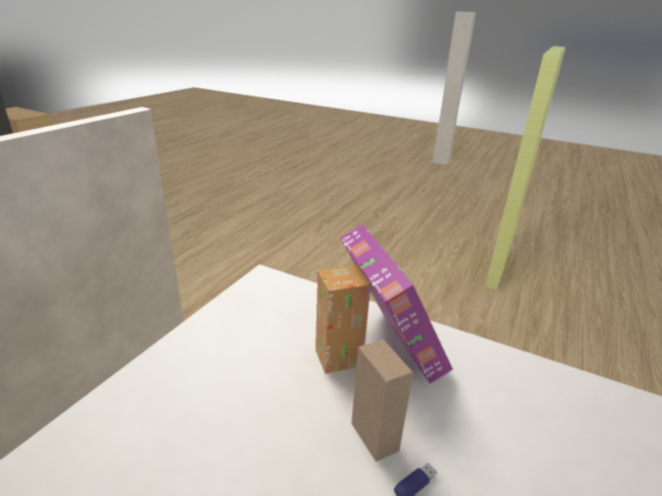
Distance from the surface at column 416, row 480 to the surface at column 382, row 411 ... 3 inches
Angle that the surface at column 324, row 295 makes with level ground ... 90°
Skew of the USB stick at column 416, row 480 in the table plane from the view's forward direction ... 52°
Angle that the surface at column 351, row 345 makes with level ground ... 90°
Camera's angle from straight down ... 61°
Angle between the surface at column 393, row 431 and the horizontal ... 90°
